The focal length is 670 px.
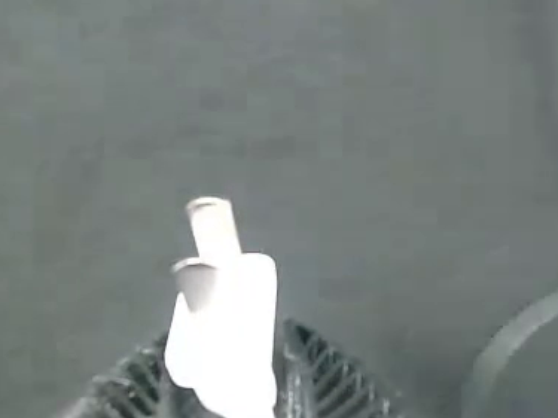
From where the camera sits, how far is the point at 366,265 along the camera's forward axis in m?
0.24

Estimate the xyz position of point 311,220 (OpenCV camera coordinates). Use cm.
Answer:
(1.2, 0.4, 23.9)

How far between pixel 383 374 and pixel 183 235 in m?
0.09

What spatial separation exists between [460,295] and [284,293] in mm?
65

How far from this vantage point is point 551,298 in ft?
0.82

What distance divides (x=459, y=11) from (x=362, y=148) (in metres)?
0.06

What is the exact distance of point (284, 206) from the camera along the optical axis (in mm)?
237

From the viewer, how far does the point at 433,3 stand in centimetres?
24.5

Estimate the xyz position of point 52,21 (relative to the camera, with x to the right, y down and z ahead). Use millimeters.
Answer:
(-74, -61, 226)

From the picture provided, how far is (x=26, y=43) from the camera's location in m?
0.22

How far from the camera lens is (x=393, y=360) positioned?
24.3 centimetres

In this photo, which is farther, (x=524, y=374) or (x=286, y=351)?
(x=524, y=374)

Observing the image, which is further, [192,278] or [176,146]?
[176,146]

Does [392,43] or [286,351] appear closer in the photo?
[286,351]

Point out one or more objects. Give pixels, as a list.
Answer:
- white plug [223,307]

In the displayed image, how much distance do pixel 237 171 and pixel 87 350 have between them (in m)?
0.08

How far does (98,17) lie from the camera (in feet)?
0.75

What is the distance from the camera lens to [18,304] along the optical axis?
0.736 feet
